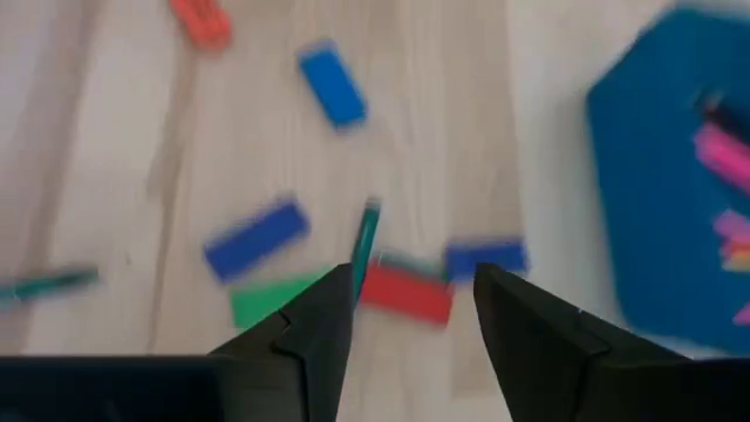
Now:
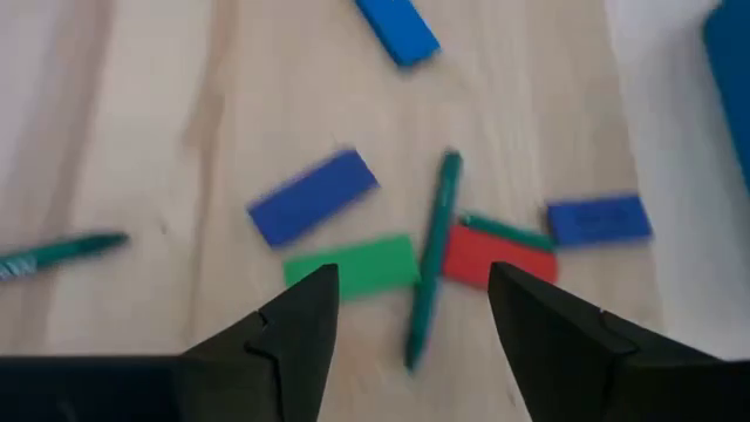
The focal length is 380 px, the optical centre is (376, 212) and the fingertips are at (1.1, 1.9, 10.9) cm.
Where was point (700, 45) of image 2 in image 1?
[584, 110]
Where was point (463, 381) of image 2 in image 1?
[374, 385]
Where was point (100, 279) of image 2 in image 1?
[73, 307]
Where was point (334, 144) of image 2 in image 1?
[277, 191]
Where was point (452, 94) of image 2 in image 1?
[379, 151]
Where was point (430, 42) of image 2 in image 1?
[357, 106]
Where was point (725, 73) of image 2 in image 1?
[600, 136]
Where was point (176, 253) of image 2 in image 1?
[140, 284]
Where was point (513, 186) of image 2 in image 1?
[422, 229]
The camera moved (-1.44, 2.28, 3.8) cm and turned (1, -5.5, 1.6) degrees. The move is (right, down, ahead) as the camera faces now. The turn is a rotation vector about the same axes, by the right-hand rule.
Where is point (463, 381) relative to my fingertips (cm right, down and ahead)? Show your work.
In image 1: (374, 385)
Lens distortion: small
With the camera's turn undone = (374, 385) rotated by (-1, 5.5, -1.6) degrees = (416, 393)
Disparity in x = 416 − 463 = -47 px
Pixels from centre = 416 − 376 = 40 px
Depth = (focal length × move right − pixels from centre × move ahead) ÷ disparity = (380 × (-1.44) − 40 × 3.8) ÷ (-47) = (-547.2 − 152) ÷ (-47) = -699.2 ÷ (-47) = 14.9 cm
Right of the camera = (x − centre x) × depth ÷ focal length = (463 − 376) × 14.9 ÷ 380 = 3.4 cm
Down from the camera = (y − centre y) × depth ÷ focal length = (381 − 212) × 14.9 ÷ 380 = 6.6 cm
From the fingertips = (right, down, depth) − fingertips = (3.4, 6.6, 14.9) − (1.1, 1.9, 10.9) = (2.3, 4.7, 4.0) cm
Would the fingertips close on that exact spot? no
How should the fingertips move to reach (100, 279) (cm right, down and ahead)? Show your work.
In image 1: (73, 307)
Lens distortion: small
With the camera's turn undone = (73, 307) rotated by (-1, 5.5, -1.6) degrees = (130, 315)
Disparity in y = 315 − 279 = 36 px
Pixels from centre = 315 − 212 = 103 px
Depth = (focal length × move down − pixels from centre × move ahead) ÷ disparity = (380 × 2.28 − 103 × 3.8) ÷ 36 = (866.4 − 391.4) ÷ 36 = 475 ÷ 36 = 13.2 cm
Right of the camera = (x − centre x) × depth ÷ focal length = (100 − 376) × 13.2 ÷ 380 = -9.6 cm
Down from the camera = (y − centre y) × depth ÷ focal length = (279 − 212) × 13.2 ÷ 380 = 2.3 cm
From the fingertips = (right, down, depth) − fingertips = (-9.6, 2.3, 13.2) − (1.1, 1.9, 10.9) = (-10.7, 0.4, 2.3) cm
Would the fingertips close on that exact spot? no
